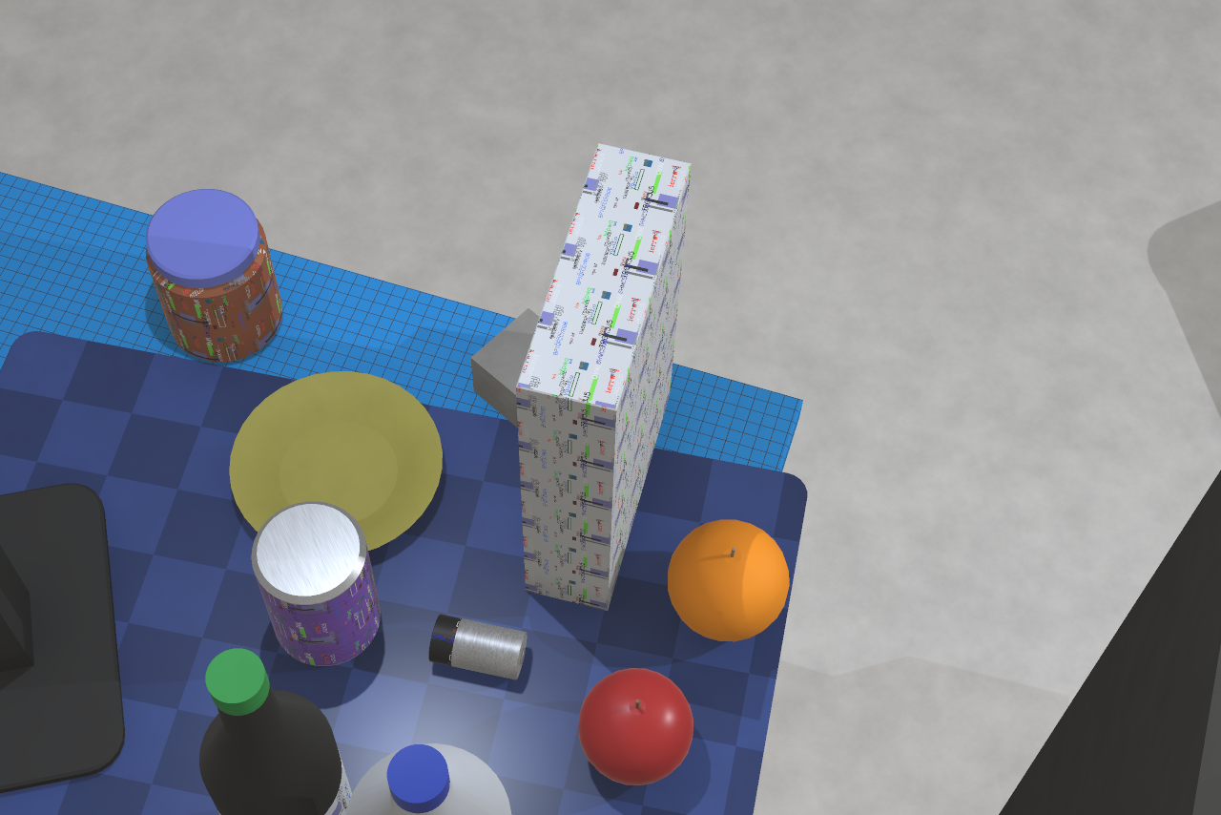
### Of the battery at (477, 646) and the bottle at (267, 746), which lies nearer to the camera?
bottle

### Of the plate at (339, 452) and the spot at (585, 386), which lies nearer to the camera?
spot at (585, 386)

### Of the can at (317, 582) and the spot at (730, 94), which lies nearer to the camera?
can at (317, 582)

